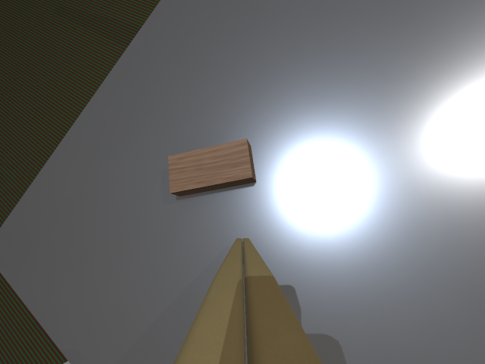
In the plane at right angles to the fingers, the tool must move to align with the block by 2 centimeters left and 6 centimeters up.
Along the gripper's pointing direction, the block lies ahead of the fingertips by 2 centimeters.
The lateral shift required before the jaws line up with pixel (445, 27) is 16 centimeters right.
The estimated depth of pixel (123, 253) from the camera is 21 centimeters.
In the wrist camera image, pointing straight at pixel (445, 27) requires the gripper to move up.
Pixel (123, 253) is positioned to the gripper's left.
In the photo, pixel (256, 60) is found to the right of the gripper.
